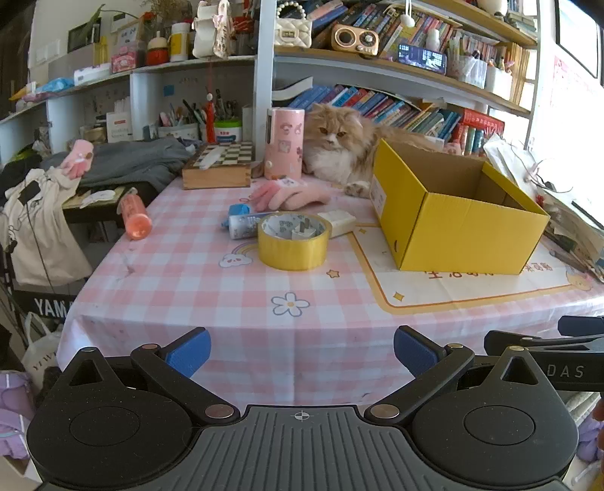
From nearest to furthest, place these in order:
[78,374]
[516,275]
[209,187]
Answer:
1. [78,374]
2. [516,275]
3. [209,187]

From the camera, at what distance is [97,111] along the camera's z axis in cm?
80.4

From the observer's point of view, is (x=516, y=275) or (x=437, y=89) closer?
(x=516, y=275)

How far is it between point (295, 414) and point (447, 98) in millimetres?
1185

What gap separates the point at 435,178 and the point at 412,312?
0.321m

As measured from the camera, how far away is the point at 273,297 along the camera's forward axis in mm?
300

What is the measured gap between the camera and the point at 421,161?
1.530 ft

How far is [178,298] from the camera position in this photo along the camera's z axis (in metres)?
0.285

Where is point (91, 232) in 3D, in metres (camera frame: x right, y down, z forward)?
(-0.833, -0.109, 0.881)

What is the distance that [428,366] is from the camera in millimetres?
98

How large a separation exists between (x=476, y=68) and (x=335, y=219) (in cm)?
72.8

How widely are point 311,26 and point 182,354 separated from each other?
789mm

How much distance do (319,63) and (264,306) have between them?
76.9 cm

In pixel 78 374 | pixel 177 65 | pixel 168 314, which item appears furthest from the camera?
pixel 177 65

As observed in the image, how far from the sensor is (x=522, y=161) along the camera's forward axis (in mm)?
642

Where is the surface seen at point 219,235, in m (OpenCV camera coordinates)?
(-0.122, -0.035, 0.397)

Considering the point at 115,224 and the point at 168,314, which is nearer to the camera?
the point at 168,314

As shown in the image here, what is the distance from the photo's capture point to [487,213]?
0.973 ft

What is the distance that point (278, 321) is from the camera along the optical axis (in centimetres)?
27.1

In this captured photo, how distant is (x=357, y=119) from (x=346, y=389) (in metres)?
0.552

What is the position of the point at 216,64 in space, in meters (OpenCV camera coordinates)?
(-0.282, -0.632, 0.722)

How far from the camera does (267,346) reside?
0.274 m

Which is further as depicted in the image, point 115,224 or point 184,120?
point 115,224
